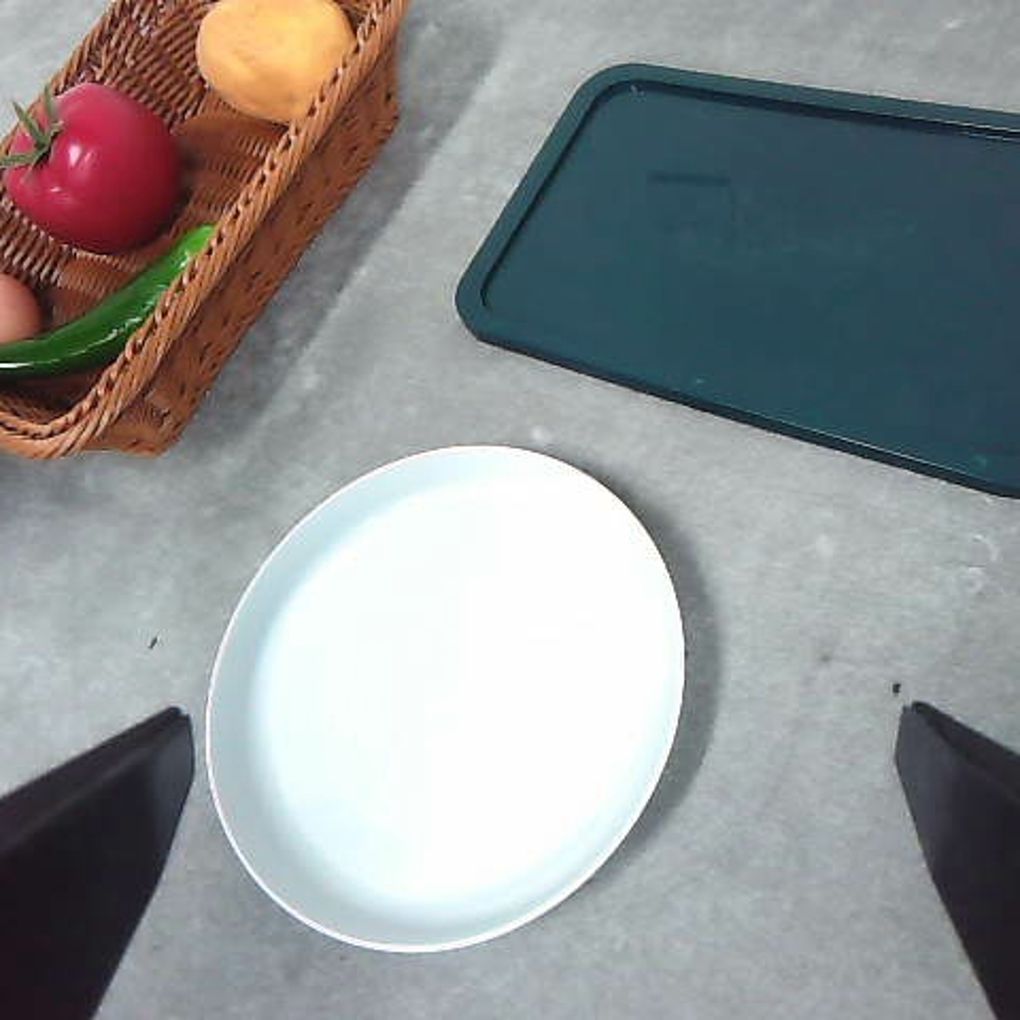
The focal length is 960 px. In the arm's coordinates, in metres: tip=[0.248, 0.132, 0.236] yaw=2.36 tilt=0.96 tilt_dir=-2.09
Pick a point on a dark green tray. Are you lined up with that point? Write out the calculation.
Dark green tray: pixel (825, 264)
Spot straight below the gripper: (779, 944)
Offset right in the image ≈ 0.050 m
Offset up in the image ≈ 0.249 m
Image right, in the arm's axes = (cos(yaw), sin(yaw)) = (cos(2.36), sin(2.36)) = (-0.710, 0.704)
Image up, in the arm's axes = (-sin(yaw), cos(yaw)) = (-0.704, -0.710)
Move = offset right * image right + offset up * image up = 0.050 * (-0.710, 0.704) + 0.249 * (-0.704, -0.710) = (-0.211, -0.142) m
New position = tip + move = (0.248, 0.132) + (-0.211, -0.142) = (0.037, -0.010) m
Length of the move = sqrt((-0.211)^2 + (-0.142)^2) = 0.254 m
Lined up (within 0.02 m)? 0.254 >= 0.02, so no
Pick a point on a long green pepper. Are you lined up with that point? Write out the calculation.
Long green pepper: pixel (71, 328)
Spot straight below the gripper: (779, 944)
Offset right in the image ≈ -0.289 m
Offset up in the image ≈ 0.267 m
Image right, in the arm's axes = (cos(yaw), sin(yaw)) = (cos(2.36), sin(2.36)) = (-0.710, 0.704)
Image up, in the arm's axes = (-sin(yaw), cos(yaw)) = (-0.704, -0.710)
Move = offset right * image right + offset up * image up = -0.289 * (-0.710, 0.704) + 0.267 * (-0.704, -0.710) = (0.017, -0.393) m
New position = tip + move = (0.248, 0.132) + (0.017, -0.393) = (0.265, -0.261) m
Length of the move = sqrt(0.017^2 + (-0.393)^2) = 0.393 m
Lined up (within 0.02 m)? 0.393 >= 0.02, so no
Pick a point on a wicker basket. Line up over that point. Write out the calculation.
Wicker basket: pixel (298, 190)
Spot straight below the gripper: (779, 944)
Offset right in the image ≈ -0.179 m
Offset up in the image ≈ 0.328 m
Image right, in the arm's axes = (cos(yaw), sin(yaw)) = (cos(2.36), sin(2.36)) = (-0.710, 0.704)
Image up, in the arm's axes = (-sin(yaw), cos(yaw)) = (-0.704, -0.710)
Move = offset right * image right + offset up * image up = -0.179 * (-0.710, 0.704) + 0.328 * (-0.704, -0.710) = (-0.104, -0.359) m
New position = tip + move = (0.248, 0.132) + (-0.104, -0.359) = (0.144, -0.227) m
Length of the move = sqrt((-0.104)^2 + (-0.359)^2) = 0.374 m
Lined up to begin with (within 0.02 m)? 0.374 >= 0.02, so no
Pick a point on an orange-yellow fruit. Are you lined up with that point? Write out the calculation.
Orange-yellow fruit: pixel (275, 52)
Spot straight below the gripper: (779, 944)
Offset right in the image ≈ -0.181 m
Offset up in the image ≈ 0.388 m
Image right, in the arm's axes = (cos(yaw), sin(yaw)) = (cos(2.36), sin(2.36)) = (-0.710, 0.704)
Image up, in the arm's axes = (-sin(yaw), cos(yaw)) = (-0.704, -0.710)
Move = offset right * image right + offset up * image up = -0.181 * (-0.710, 0.704) + 0.388 * (-0.704, -0.710) = (-0.145, -0.403) m
New position = tip + move = (0.248, 0.132) + (-0.145, -0.403) = (0.103, -0.271) m
Length of the move = sqrt((-0.145)^2 + (-0.403)^2) = 0.428 m
Lined up (within 0.02 m)? 0.428 >= 0.02, so no
